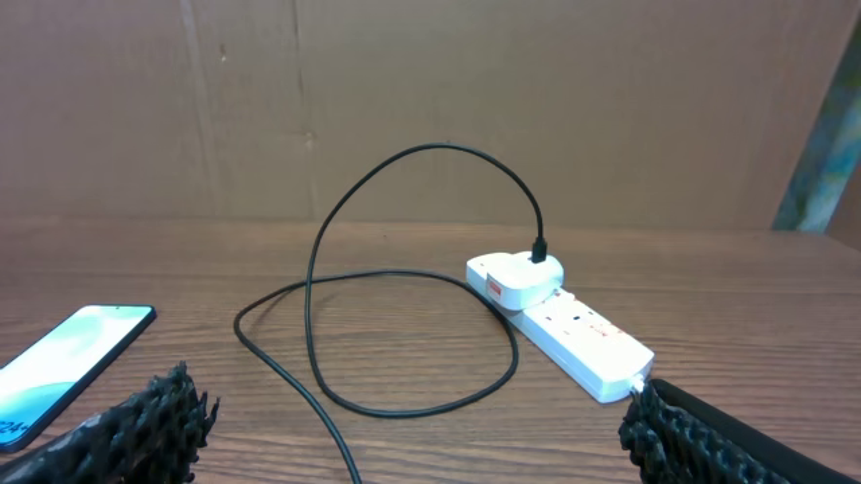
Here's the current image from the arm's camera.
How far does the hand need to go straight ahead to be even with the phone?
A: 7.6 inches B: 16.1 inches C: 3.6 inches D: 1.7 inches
A
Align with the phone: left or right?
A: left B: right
A
